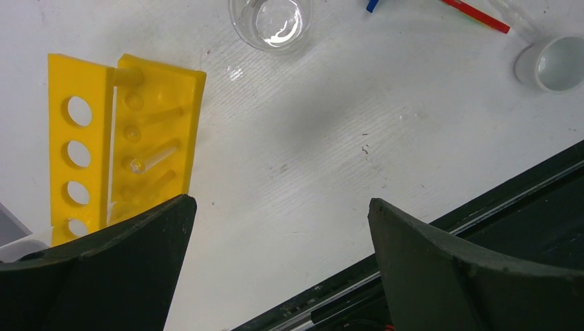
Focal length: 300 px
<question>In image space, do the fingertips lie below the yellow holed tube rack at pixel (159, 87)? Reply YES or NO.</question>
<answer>YES</answer>
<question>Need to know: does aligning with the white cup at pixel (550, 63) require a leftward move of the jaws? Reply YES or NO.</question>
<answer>NO</answer>
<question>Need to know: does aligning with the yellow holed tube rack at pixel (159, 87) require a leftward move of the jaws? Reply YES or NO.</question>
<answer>YES</answer>
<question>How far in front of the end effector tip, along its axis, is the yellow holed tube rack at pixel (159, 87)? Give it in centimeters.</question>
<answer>14.7 centimeters</answer>
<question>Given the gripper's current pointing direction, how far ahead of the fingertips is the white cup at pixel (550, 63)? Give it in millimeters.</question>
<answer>153 millimeters</answer>
